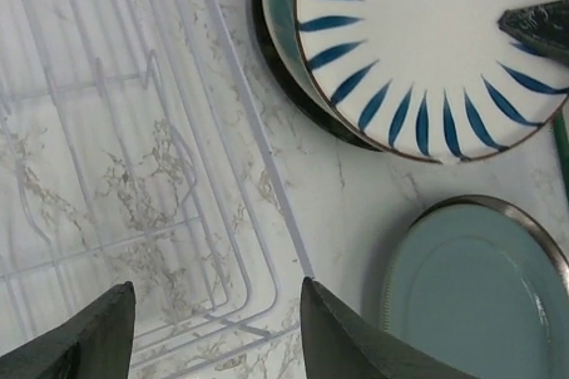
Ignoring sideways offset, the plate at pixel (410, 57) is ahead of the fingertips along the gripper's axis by 23 centimeters.
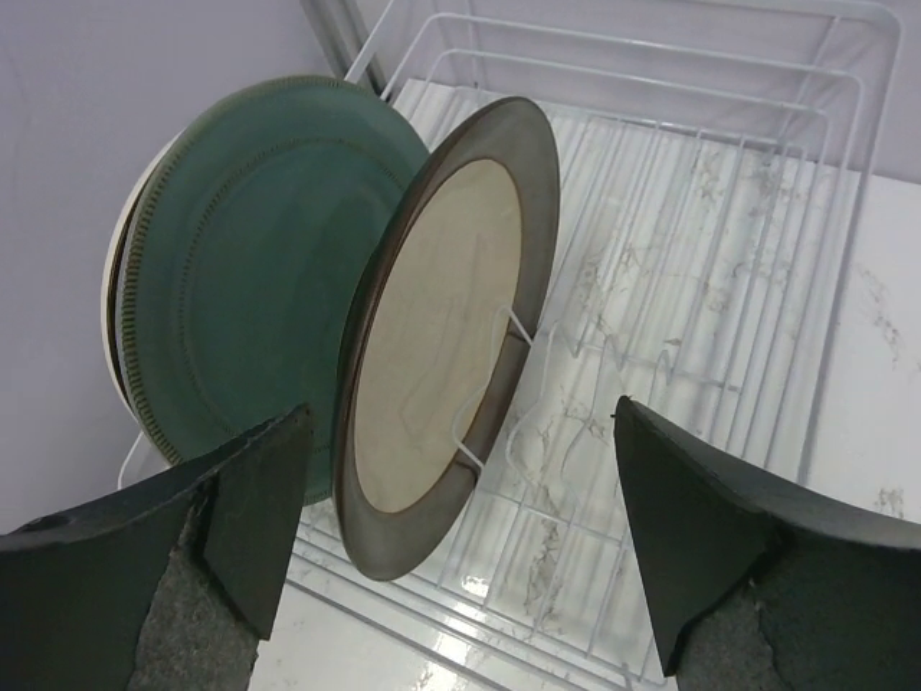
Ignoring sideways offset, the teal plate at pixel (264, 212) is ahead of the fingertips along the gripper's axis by 14 centimeters.
